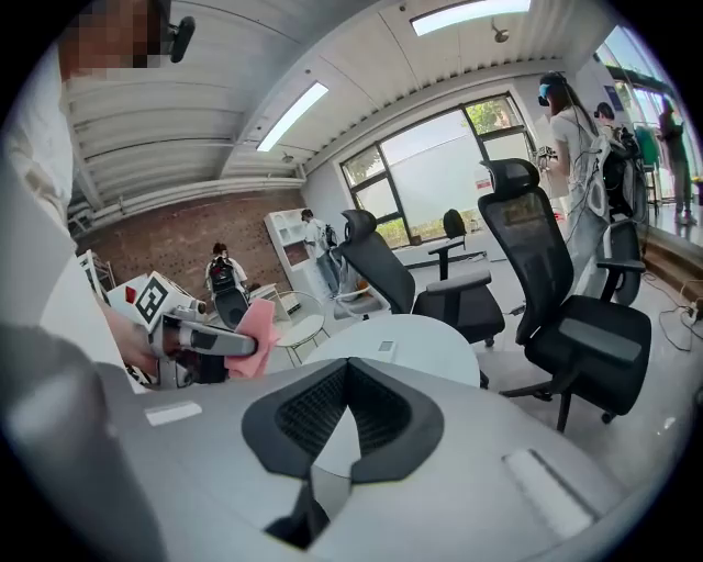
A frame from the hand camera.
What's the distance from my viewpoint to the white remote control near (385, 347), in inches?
16.9
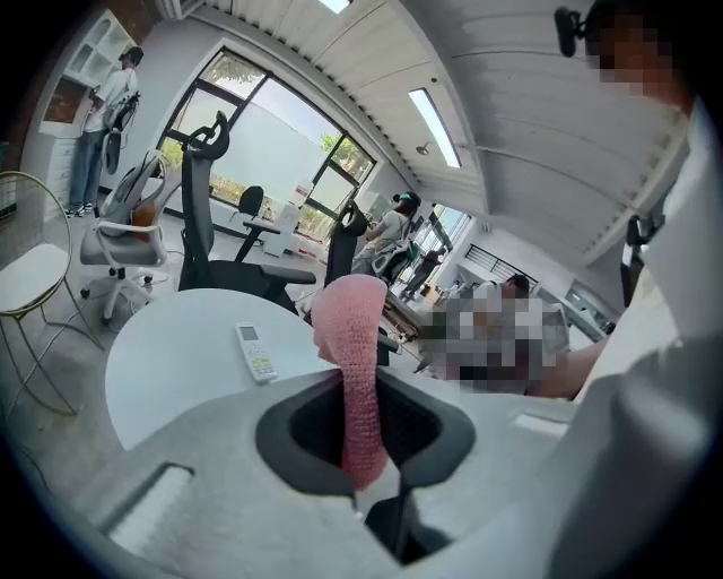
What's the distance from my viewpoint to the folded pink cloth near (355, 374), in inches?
3.5
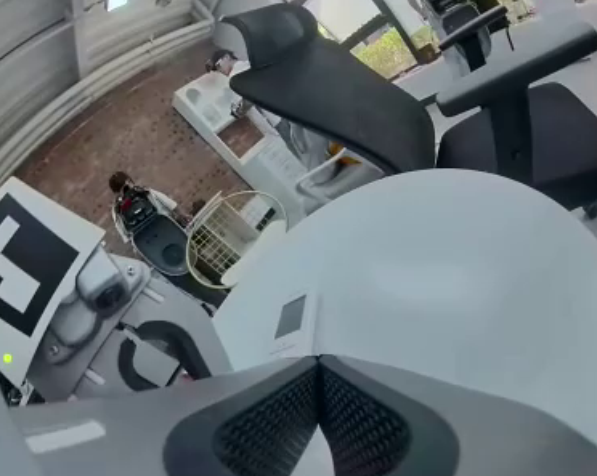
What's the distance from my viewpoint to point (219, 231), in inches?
96.5
